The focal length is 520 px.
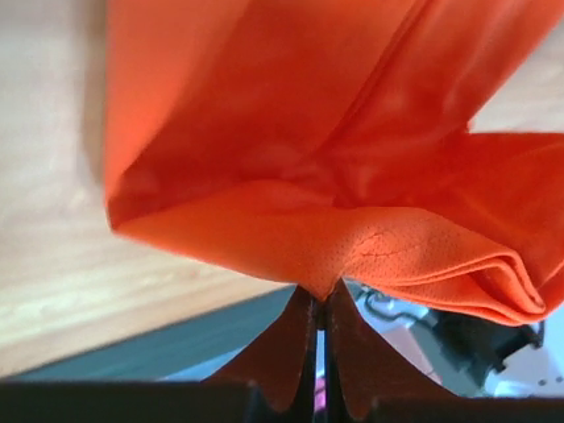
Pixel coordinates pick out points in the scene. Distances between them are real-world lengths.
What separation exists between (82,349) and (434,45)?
0.952 ft

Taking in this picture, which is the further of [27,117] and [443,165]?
[443,165]

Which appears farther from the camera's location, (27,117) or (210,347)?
(210,347)

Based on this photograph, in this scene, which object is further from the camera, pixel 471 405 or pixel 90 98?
pixel 90 98

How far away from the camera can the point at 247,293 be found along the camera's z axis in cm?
41.2

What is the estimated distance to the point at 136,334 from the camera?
0.372 metres

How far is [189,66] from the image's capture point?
16.8cm

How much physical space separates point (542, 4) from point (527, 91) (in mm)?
114

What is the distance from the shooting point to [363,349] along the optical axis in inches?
3.46

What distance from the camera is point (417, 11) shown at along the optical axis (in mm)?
197

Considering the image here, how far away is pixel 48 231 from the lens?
22.3 cm

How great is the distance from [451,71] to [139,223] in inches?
6.11

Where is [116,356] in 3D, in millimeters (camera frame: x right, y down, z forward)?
(-120, 106, 386)

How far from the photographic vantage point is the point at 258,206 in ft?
0.627

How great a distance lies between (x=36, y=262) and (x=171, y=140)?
97mm

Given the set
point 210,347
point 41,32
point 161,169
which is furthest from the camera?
point 210,347

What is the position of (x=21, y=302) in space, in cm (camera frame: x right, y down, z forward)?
(-12.7, 4.5, 26.2)

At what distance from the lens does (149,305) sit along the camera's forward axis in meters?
0.339

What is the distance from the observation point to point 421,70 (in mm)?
226

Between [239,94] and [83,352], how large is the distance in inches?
9.67

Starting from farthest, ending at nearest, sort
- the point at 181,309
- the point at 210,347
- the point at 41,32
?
1. the point at 210,347
2. the point at 181,309
3. the point at 41,32

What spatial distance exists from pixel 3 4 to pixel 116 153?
0.205 ft

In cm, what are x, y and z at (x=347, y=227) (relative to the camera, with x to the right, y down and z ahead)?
(1.8, 0.4, 14.0)
